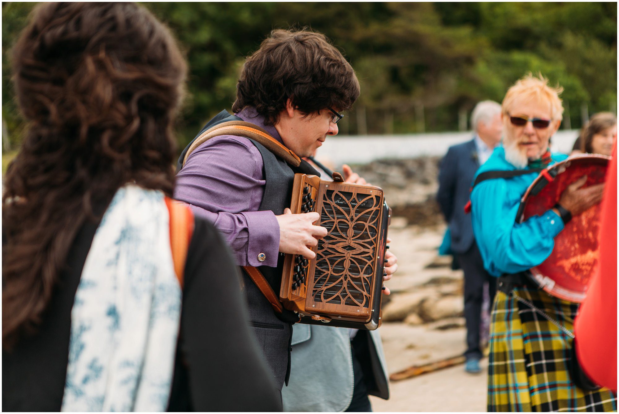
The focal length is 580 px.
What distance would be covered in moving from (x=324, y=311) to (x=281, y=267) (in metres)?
0.24

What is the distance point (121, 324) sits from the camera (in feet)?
3.57

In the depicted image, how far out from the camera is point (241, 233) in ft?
6.58

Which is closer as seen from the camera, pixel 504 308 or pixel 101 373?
pixel 101 373

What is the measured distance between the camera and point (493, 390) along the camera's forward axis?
3.14 meters

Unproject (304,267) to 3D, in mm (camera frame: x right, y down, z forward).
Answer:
(-20, 231, 2217)

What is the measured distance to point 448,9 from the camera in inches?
1804

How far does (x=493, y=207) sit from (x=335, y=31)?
33404 millimetres

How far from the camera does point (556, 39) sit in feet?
149

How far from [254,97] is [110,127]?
1.26 m

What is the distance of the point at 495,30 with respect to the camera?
47281 mm

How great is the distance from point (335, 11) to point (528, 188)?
3288 centimetres

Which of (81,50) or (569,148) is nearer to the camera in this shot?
(81,50)

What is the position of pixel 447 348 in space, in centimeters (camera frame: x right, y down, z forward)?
(131, 135, 550)

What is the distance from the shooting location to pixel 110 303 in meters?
1.09

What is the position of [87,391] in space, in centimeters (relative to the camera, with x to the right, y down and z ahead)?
(-42, 35, 109)

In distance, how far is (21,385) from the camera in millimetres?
1130

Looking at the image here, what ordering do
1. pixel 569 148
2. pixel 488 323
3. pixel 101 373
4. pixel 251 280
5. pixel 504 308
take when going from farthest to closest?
pixel 569 148 > pixel 488 323 > pixel 504 308 > pixel 251 280 > pixel 101 373

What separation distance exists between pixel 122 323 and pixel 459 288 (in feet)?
23.0

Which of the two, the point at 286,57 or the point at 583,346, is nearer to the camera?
the point at 583,346

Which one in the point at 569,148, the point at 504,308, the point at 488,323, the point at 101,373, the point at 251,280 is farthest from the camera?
the point at 569,148

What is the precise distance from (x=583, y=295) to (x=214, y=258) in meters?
2.40

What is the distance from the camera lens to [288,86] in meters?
2.24
